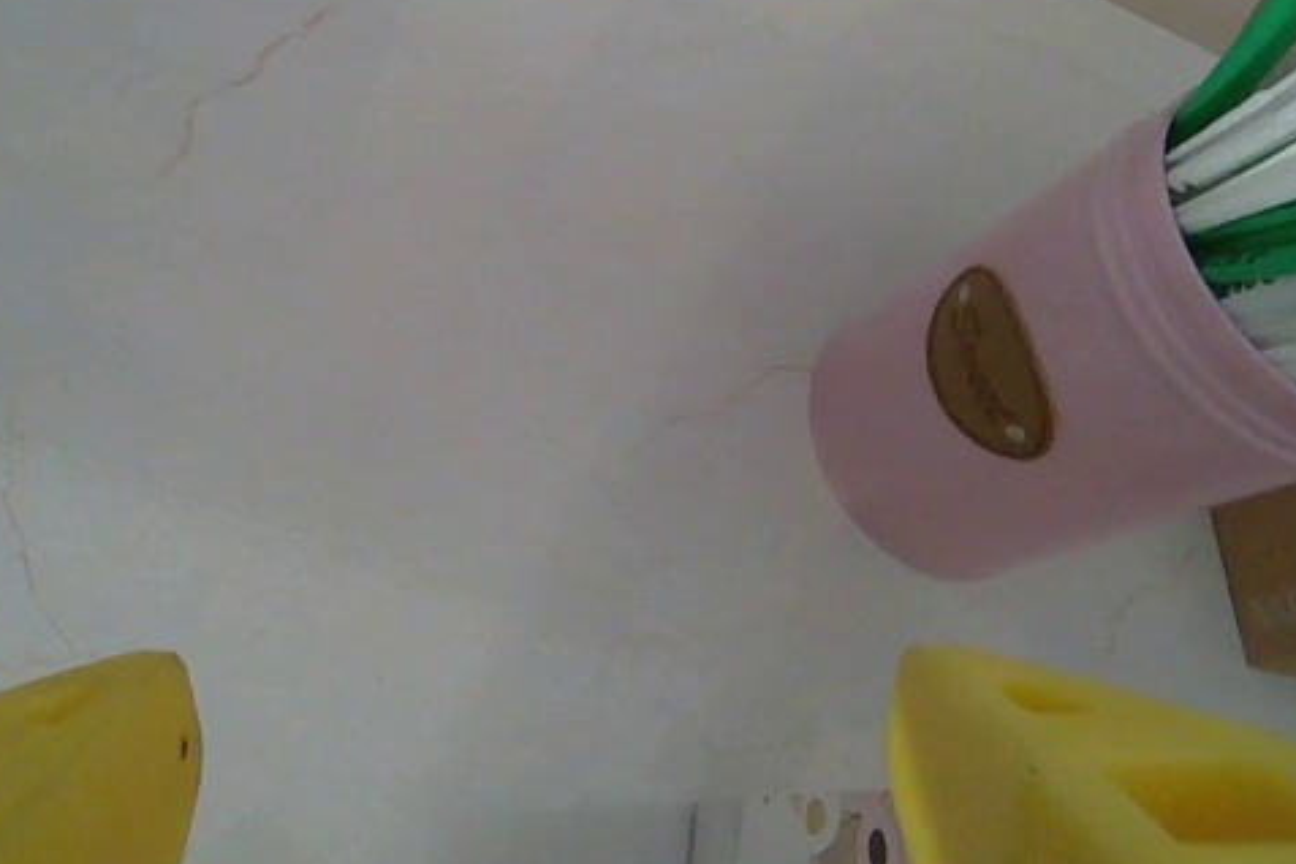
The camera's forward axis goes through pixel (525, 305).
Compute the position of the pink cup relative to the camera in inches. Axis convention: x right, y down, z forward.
(6.0, 1.8, 11.6)
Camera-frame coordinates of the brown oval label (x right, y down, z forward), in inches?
(5.2, 0.6, 12.0)
